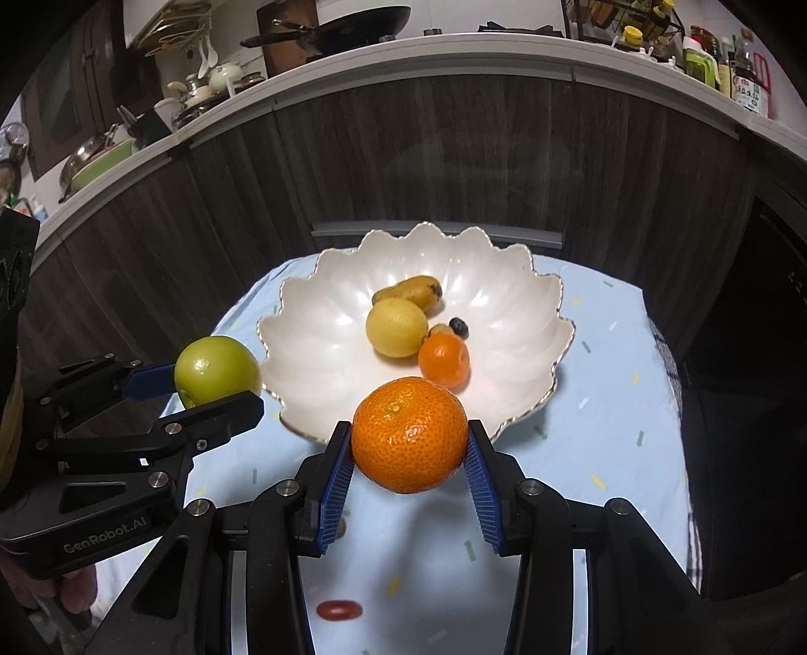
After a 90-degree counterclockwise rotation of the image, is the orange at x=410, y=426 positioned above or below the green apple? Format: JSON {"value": "above"}
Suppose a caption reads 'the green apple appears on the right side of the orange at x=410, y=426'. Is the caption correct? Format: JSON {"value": "no"}
